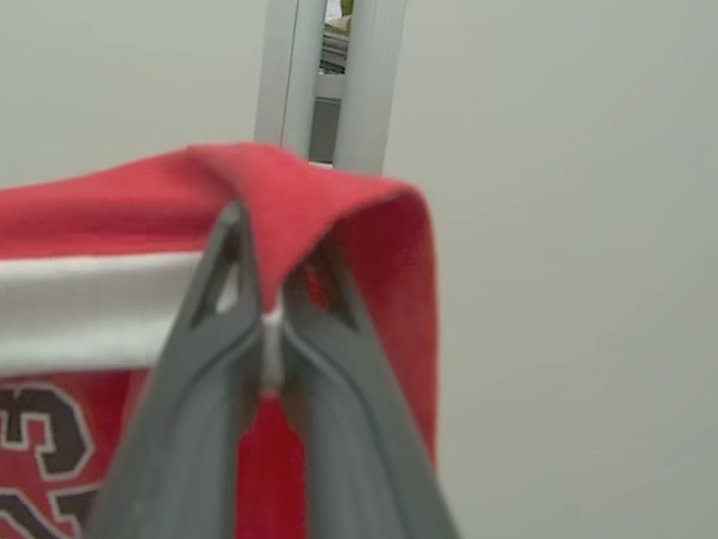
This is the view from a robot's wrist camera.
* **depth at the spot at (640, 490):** 483 mm
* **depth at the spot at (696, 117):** 446 mm
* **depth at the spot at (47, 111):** 487 mm
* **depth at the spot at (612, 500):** 487 mm
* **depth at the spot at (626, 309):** 468 mm
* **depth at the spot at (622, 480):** 484 mm
